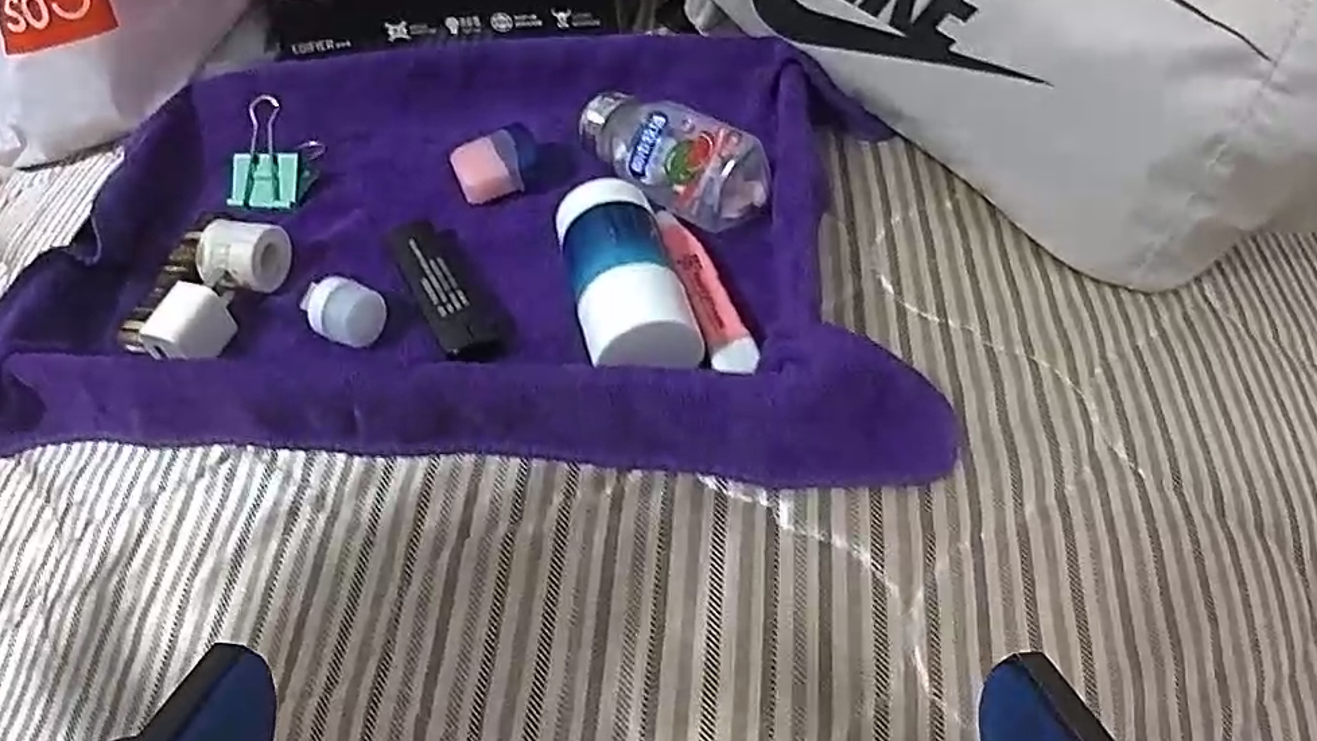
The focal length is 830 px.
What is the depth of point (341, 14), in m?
0.419
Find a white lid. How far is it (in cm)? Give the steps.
Pixel: (609, 189)
Endpoints: (555, 218), (638, 188)
Size in the image = √((638 - 555)² + (218 - 188)²) = 88 px
True size ≈ 3.2 cm
Depth = focal length × true size / size in the image = 830 × 3.2 / 88 = 30.2 cm
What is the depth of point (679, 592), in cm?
23.7
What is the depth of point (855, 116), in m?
0.345
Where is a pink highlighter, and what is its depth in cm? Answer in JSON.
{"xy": [721, 322], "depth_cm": 27.5}
